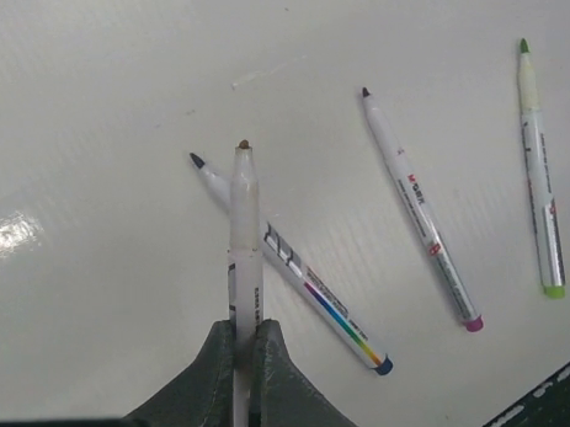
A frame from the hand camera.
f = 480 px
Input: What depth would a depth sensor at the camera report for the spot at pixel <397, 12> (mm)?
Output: 224
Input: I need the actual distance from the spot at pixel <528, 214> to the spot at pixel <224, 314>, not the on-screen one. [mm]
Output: 169
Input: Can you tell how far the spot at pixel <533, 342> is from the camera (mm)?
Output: 260
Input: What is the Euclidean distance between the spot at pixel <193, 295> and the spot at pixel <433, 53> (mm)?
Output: 157
